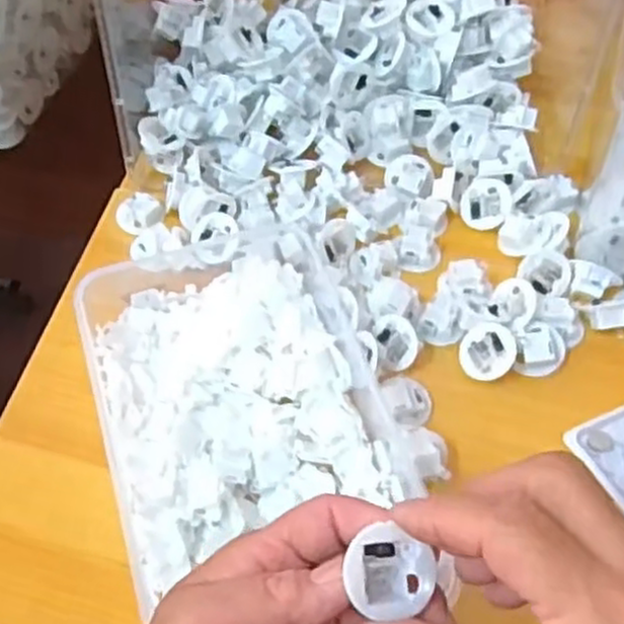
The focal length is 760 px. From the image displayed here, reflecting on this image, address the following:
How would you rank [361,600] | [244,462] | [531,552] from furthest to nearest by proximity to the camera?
[244,462] → [361,600] → [531,552]

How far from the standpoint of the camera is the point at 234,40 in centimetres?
52.2

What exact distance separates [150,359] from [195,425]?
0.06 m

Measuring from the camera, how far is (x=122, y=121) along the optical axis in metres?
0.49

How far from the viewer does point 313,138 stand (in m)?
0.53

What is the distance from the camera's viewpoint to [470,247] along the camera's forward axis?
52.5cm

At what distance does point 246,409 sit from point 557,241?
8.79 inches

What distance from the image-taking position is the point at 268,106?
527 millimetres

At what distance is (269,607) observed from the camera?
252 millimetres

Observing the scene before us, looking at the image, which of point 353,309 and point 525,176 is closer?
point 353,309

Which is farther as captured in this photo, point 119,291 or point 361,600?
point 119,291

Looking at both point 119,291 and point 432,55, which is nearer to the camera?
point 119,291

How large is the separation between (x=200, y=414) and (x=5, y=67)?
27.7 cm

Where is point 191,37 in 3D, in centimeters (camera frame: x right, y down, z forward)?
(-8.7, -19.4, 53.7)

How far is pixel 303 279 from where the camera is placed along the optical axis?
0.48 meters

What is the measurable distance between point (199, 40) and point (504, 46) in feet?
0.69

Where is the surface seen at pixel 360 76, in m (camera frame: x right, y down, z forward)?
(0.030, -0.161, 0.536)

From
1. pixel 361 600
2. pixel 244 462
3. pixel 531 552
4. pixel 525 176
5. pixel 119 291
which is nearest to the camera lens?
pixel 531 552

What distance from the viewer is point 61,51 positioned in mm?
564

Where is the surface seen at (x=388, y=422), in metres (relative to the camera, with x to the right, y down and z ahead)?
(0.040, 0.061, 0.423)

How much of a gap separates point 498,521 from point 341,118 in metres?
0.37

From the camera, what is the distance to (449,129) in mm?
535

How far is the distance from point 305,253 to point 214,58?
16.7cm
